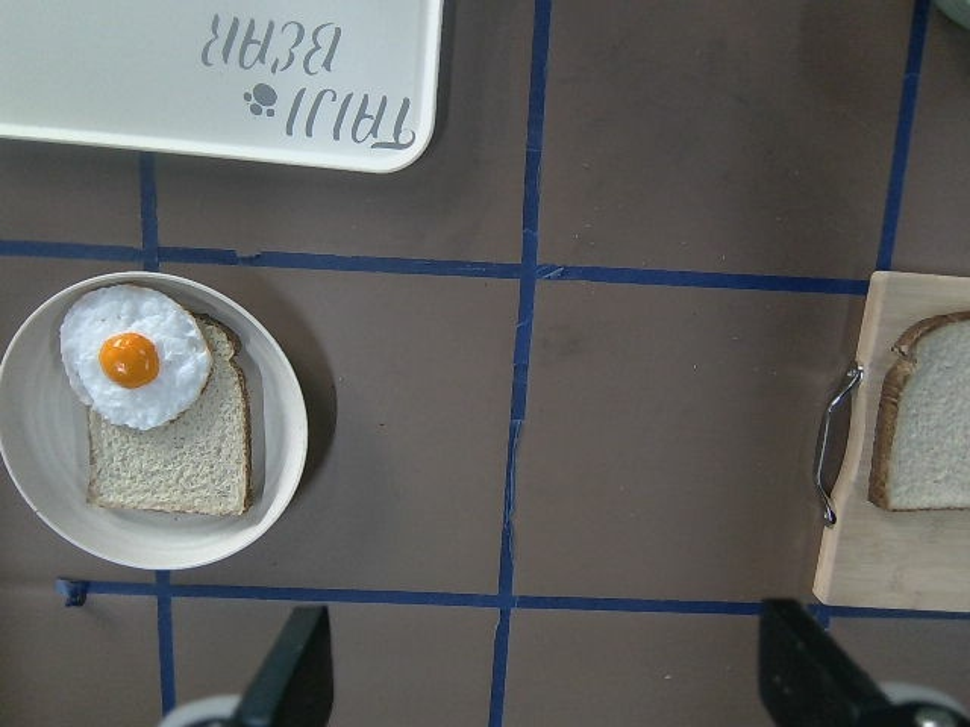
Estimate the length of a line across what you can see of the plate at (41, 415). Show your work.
Real size ≈ 19.8 cm
Edges: (153, 273), (153, 568)
Apparent size = 568 - 273 = 295 px
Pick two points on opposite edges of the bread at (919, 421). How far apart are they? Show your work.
Real size ≈ 12.9 cm
Edges: (919, 321), (919, 509)
Apparent size = 509 - 321 = 188 px
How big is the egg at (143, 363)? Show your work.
Real size ≈ 9.4 cm
Edges: (70, 308), (193, 400)
Apparent size = sqrt((193 - 70)^2 + (400 - 308)^2) = 154 px
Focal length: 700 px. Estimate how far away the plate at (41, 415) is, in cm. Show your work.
Depth = focal length * real size / apparent size = 700 * 19.8 / 295 = 47.0 cm
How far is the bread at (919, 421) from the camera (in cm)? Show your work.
Depth = focal length * real size / apparent size = 700 * 12.9 / 188 = 48.0 cm
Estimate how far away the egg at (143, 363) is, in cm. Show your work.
Depth = focal length * real size / apparent size = 700 * 9.4 / 154 = 42.7 cm
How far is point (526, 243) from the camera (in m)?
0.458
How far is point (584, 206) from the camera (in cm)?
45.4
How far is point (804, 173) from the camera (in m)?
0.454
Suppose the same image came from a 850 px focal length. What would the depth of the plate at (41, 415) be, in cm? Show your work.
Depth = focal length * real size / apparent size = 850 * 19.8 / 295 = 57.1 cm
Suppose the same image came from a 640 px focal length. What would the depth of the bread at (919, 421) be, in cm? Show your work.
Depth = focal length * real size / apparent size = 640 * 12.9 / 188 = 43.9 cm
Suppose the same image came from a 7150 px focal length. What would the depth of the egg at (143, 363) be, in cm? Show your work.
Depth = focal length * real size / apparent size = 7150 * 9.4 / 154 = 436.4 cm
